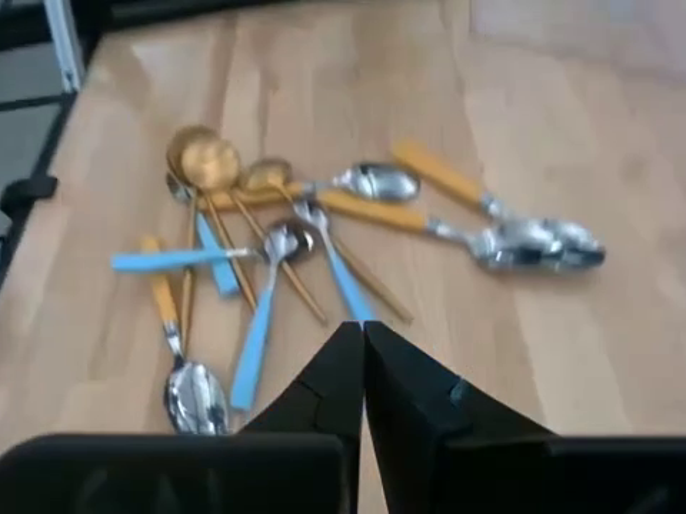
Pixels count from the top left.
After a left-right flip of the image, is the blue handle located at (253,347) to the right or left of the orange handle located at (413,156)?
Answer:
right
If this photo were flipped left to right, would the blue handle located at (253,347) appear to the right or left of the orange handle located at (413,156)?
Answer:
right
